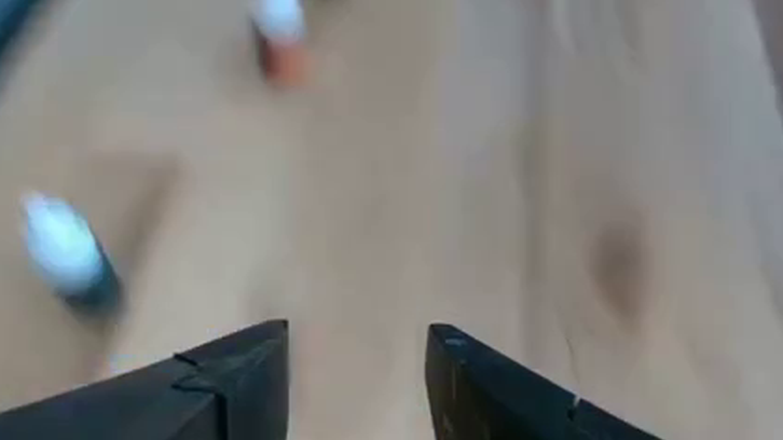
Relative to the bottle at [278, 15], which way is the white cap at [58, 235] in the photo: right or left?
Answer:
left
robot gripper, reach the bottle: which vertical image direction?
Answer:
up
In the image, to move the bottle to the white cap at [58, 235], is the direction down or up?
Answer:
down
